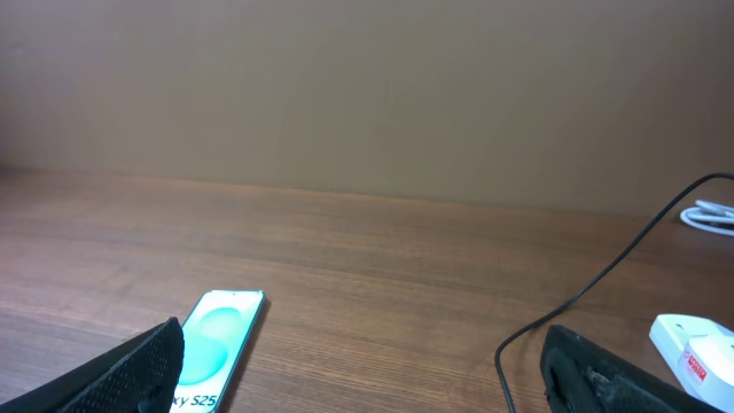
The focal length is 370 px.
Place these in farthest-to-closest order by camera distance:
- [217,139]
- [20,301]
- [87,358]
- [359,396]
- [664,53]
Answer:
[217,139]
[664,53]
[20,301]
[87,358]
[359,396]

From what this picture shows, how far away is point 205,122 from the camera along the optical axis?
0.67 meters

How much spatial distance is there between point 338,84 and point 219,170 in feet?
0.96

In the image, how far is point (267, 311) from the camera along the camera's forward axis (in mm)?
381

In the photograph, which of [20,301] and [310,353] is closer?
[310,353]

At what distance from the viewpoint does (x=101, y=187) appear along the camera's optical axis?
706mm

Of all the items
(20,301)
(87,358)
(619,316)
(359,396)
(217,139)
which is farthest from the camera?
(217,139)

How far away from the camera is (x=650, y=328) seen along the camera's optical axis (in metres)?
0.34

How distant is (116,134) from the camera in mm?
733

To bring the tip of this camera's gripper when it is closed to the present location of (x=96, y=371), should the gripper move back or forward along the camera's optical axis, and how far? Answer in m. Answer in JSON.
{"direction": "back", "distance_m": 0.028}

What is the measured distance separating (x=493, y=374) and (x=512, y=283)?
0.434ft

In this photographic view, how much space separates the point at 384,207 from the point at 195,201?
1.072ft

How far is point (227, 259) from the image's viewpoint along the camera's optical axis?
47.1 centimetres

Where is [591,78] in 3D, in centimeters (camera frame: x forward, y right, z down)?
(49.5, 30.5, -17.0)

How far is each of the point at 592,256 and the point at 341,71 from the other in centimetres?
43.2

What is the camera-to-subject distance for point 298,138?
638 millimetres

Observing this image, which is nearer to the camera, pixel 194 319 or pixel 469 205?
pixel 194 319

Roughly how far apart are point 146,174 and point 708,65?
930 mm

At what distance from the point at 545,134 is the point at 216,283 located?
1.601 ft

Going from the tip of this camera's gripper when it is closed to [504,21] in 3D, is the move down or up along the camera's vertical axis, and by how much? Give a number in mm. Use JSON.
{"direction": "up", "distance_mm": 280}

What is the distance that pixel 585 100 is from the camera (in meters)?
0.51

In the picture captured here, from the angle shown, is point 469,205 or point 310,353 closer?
point 310,353

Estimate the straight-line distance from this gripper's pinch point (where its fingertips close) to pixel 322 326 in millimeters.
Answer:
281

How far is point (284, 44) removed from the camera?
57.6 cm

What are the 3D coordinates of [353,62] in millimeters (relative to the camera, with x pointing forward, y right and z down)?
(562, -15, -216)

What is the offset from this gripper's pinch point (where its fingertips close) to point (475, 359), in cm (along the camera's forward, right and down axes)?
(22.3, 9.6, 9.8)

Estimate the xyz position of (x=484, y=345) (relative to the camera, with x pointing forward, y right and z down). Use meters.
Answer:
(0.333, 0.109, 0.126)
